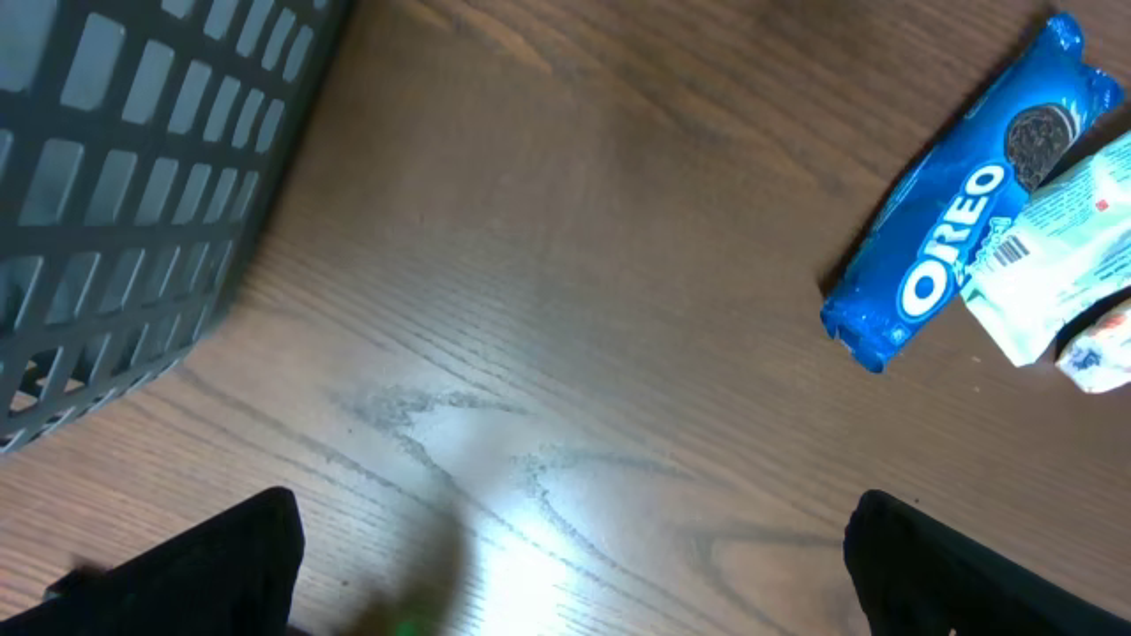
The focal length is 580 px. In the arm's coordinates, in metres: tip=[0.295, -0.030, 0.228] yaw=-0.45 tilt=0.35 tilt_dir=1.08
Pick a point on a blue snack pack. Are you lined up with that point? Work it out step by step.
Blue snack pack: at (956, 202)
Spot straight below the gripper: (562, 333)
Error right in the image: about 0.203 m
Error up in the image: about 0.075 m
Image right, in the arm's axes = (cos(yaw), sin(yaw)) = (cos(-0.45), sin(-0.45)) = (0.900, -0.435)
Image up, in the arm's axes = (-sin(yaw), cos(yaw)) = (0.435, 0.900)
Move = error right * image right + error up * image up = 0.203 * (0.900, -0.435) + 0.075 * (0.435, 0.900) = (0.215, -0.021) m
Goal = tip + move = (0.295, -0.030) + (0.215, -0.021) = (0.510, -0.051) m
Length of the move = sqrt(0.215^2 + (-0.021)^2) = 0.216 m
Lined up (within 0.02 m)? 0.216 >= 0.02, so no
